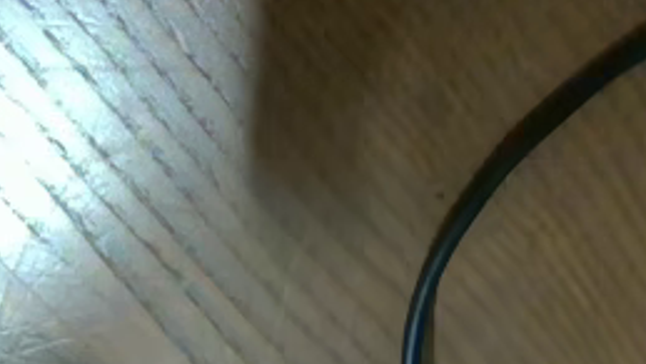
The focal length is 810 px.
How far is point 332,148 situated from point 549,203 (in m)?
0.049

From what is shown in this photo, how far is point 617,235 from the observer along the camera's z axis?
0.580 ft

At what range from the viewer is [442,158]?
0.171m

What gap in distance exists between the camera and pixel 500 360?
18.7 cm

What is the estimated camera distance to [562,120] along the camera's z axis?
0.168 meters

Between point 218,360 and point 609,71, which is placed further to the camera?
point 218,360

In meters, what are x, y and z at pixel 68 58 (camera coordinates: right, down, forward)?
(-0.049, -0.023, 0.164)

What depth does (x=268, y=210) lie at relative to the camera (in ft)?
0.571

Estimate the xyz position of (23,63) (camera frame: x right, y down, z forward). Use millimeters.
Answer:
(-57, -22, 164)

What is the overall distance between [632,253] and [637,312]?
1.6 cm

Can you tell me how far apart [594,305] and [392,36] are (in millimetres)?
77

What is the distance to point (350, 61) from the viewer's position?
0.164m

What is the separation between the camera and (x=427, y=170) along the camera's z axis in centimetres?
17.2

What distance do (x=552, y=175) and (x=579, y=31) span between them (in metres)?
0.030

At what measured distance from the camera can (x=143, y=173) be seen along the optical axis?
0.171 meters

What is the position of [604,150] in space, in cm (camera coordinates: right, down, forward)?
(6.0, -0.6, 17.1)

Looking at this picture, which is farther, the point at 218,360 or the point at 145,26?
the point at 218,360

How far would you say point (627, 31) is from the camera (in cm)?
16.3
